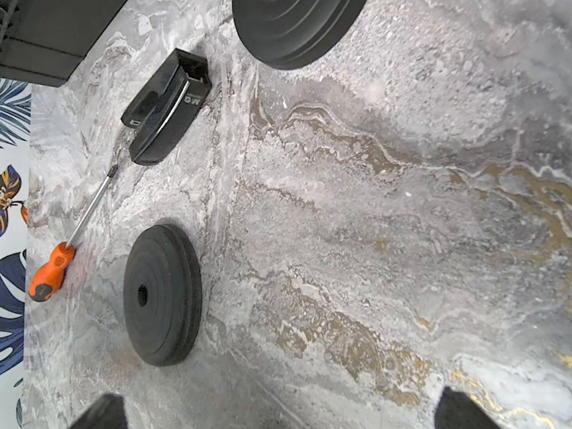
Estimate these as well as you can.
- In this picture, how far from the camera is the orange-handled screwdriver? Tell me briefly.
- Around 51.8cm.
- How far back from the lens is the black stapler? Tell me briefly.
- Maybe 31.7cm.
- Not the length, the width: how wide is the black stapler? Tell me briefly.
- Approximately 5.2cm.
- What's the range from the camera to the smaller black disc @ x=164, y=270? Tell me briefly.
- Close to 31.5cm.
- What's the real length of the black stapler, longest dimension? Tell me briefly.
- Best guess, 10.1cm.
